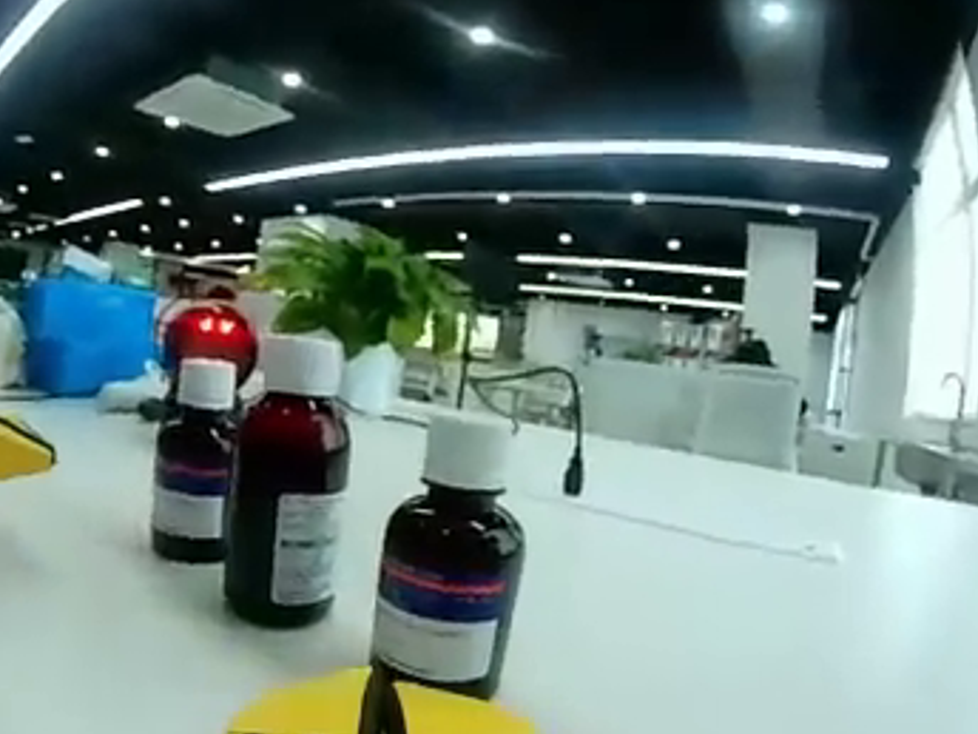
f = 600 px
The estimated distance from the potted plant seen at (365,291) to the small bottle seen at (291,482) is 74.5 cm.
